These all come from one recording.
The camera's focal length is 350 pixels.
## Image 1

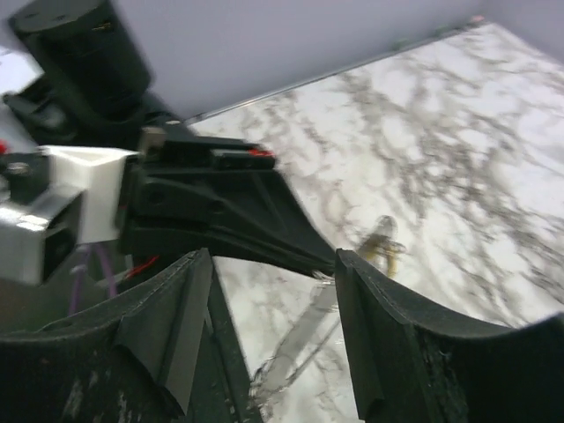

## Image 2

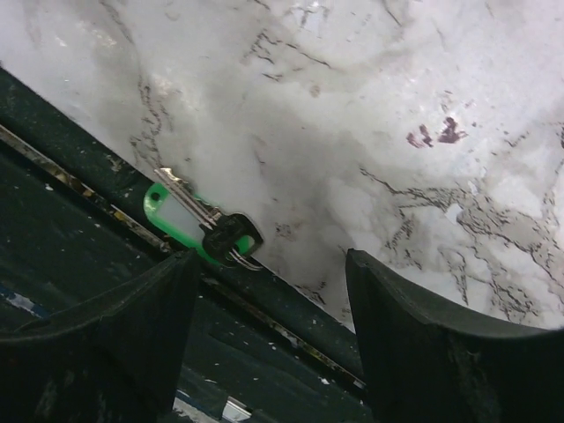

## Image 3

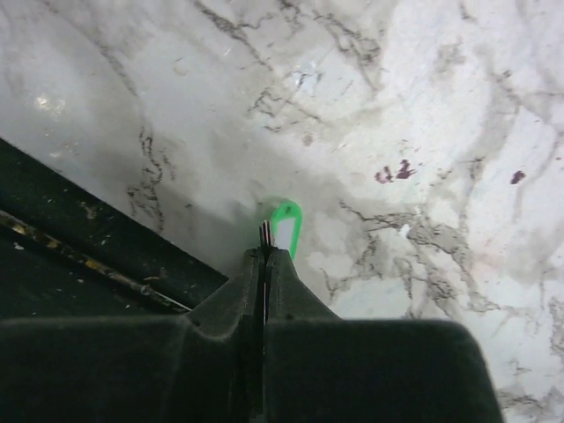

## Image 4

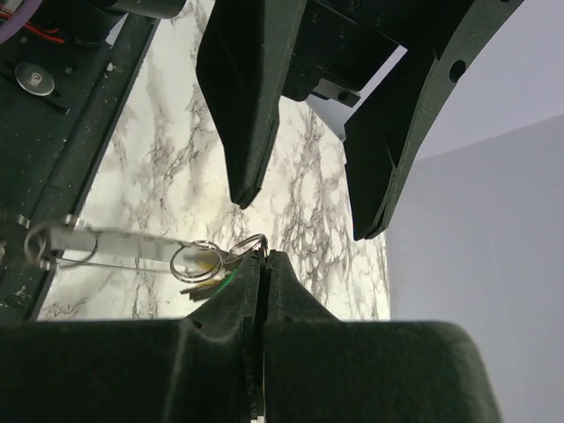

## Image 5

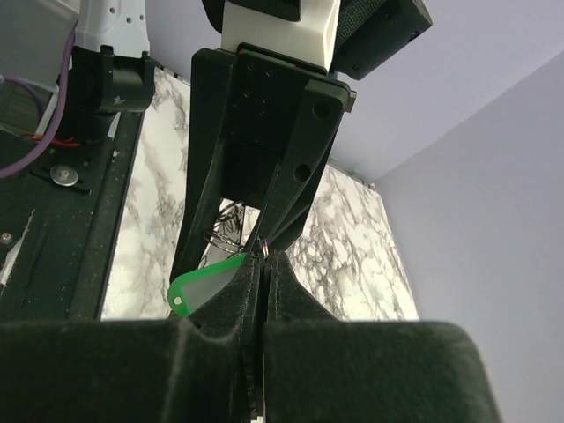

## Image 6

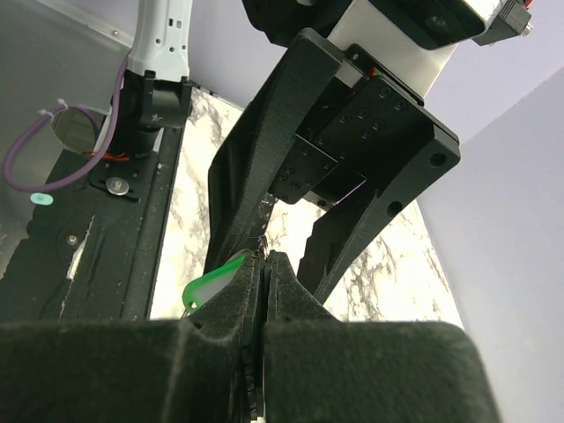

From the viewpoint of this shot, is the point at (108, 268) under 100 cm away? yes
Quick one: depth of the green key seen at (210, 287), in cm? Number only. 15.7
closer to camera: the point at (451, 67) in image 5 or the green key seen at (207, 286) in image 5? green key seen at (207, 286) in image 5
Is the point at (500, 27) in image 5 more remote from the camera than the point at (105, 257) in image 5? yes
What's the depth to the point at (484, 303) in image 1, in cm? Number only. 41.4
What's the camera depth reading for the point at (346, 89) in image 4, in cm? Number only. 18.7
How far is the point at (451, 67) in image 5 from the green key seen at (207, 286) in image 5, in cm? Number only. 83.8
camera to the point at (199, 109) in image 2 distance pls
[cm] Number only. 13.2
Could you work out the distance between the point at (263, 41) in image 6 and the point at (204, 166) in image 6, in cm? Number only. 30.6
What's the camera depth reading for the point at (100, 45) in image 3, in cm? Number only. 11.3
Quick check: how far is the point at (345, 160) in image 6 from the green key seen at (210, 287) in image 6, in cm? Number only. 9.9
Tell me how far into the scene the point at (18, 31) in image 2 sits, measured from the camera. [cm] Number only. 12.4
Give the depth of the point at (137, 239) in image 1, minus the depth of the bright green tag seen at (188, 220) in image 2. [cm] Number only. 4.3
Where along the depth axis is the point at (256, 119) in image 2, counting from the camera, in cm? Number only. 13.3
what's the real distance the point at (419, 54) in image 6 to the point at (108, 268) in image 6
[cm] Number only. 40.9
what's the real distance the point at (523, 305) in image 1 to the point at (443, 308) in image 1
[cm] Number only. 41.6
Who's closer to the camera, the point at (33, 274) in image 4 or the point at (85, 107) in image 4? point at (33, 274) in image 4
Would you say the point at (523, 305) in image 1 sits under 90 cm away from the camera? yes
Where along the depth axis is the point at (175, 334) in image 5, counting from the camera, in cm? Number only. 3.4
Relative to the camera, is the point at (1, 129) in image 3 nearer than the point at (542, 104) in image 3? yes
